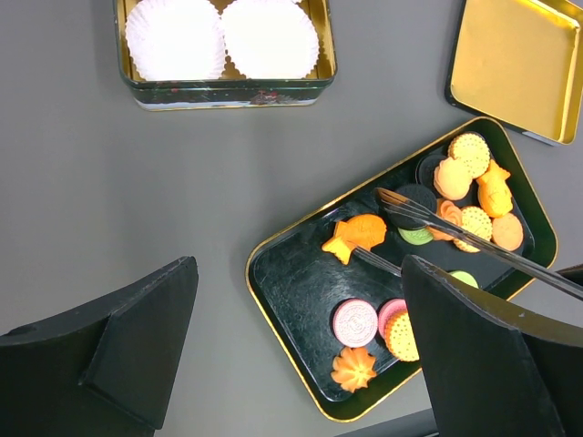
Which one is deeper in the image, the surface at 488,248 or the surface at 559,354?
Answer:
surface at 488,248
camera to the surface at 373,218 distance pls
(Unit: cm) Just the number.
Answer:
33.4
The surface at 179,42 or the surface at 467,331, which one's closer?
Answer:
surface at 467,331
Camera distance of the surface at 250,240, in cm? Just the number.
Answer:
32.4
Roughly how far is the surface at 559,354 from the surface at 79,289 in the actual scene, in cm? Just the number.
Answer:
32.0
